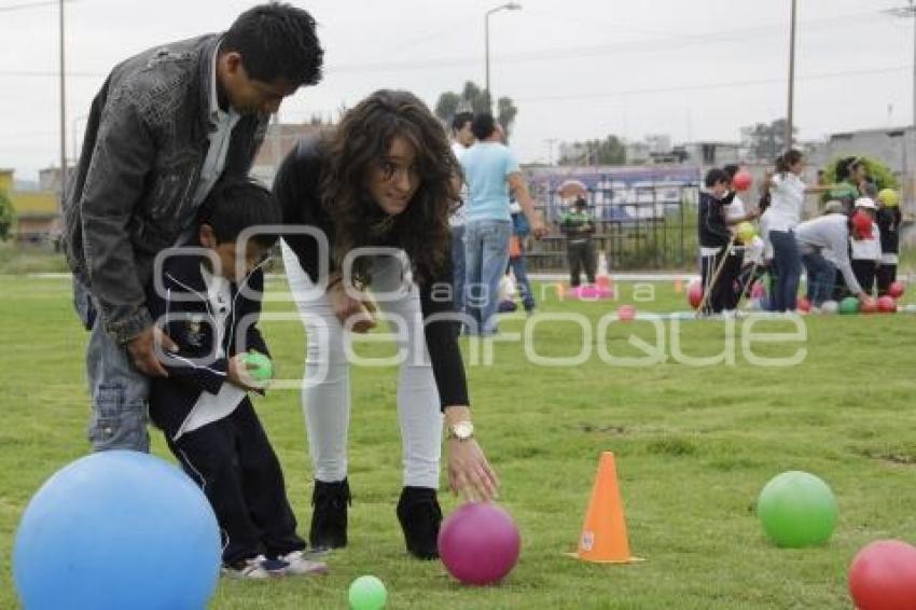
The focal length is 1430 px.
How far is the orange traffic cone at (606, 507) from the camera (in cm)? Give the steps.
Endpoints: (604, 451), (631, 562)
True span ≈ 39.6 cm
Span in the image = √((631 - 604)² + (562 - 451)²) = 114 px
Distance from the camera = focal length × true span / span in the image = 1430 × 39.6 / 114 = 496.7 cm
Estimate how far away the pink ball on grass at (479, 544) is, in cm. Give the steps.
Endpoints: (479, 502), (479, 586)
True span ≈ 26.6 cm
Span in the image = 586 - 502 = 84 px
Distance from the camera = focal length × true span / span in the image = 1430 × 26.6 / 84 = 452.8 cm
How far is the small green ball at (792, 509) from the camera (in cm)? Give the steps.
Endpoints: (756, 509), (838, 509)
True span ≈ 29.4 cm
Span in the image = 838 - 756 = 82 px
Distance from the camera = focal length × true span / span in the image = 1430 × 29.4 / 82 = 512.7 cm
